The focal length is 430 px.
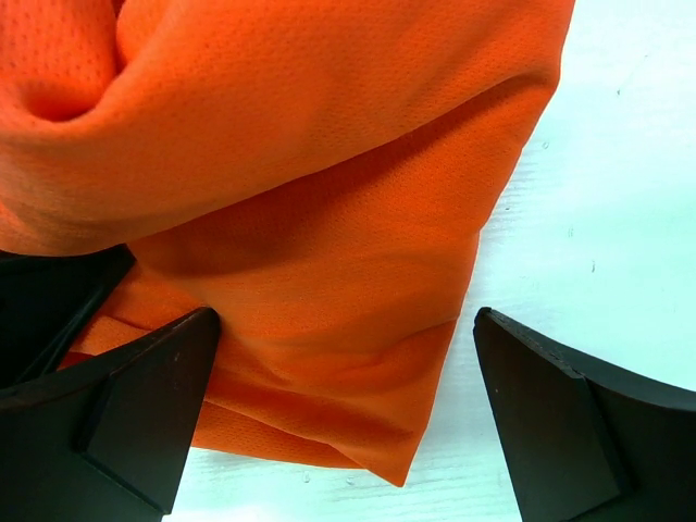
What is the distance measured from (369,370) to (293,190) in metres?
0.067

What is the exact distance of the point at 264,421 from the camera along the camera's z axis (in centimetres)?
14.7

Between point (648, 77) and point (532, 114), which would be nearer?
point (532, 114)

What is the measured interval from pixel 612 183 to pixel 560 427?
117 millimetres

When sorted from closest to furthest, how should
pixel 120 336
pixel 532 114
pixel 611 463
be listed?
1. pixel 611 463
2. pixel 532 114
3. pixel 120 336

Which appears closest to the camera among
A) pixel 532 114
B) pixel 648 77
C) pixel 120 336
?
pixel 532 114

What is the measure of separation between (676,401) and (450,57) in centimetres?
7.7

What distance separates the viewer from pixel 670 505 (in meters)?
0.062

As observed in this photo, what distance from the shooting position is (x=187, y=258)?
0.129 meters

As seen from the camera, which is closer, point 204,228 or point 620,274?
point 204,228

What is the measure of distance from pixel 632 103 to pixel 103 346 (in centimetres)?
21.2

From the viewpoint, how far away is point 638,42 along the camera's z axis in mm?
162

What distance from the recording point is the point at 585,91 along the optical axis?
161mm

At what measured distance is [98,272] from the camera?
0.421 ft

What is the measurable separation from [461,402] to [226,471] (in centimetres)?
9.4

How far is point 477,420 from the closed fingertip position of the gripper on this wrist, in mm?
71

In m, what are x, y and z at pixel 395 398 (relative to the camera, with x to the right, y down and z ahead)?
(0.018, 0.048, 0.148)

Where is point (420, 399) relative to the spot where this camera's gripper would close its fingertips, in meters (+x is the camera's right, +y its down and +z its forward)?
(0.027, 0.029, 0.002)

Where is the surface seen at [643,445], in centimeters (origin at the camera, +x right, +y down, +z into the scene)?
(4.5, 2.8, 6.3)

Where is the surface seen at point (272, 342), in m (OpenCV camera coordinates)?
(-0.023, 0.026, 0.136)

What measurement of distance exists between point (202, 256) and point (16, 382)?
2.40 inches

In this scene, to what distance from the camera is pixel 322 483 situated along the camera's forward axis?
0.165 metres

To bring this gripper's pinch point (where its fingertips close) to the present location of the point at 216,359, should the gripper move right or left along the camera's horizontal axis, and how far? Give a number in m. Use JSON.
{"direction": "left", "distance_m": 0.044}

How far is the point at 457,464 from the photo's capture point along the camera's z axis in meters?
0.169

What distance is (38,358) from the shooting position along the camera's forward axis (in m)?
0.121

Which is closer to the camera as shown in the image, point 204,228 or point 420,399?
point 204,228

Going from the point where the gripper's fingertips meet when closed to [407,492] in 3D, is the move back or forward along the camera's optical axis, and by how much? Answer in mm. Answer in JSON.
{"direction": "forward", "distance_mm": 19}
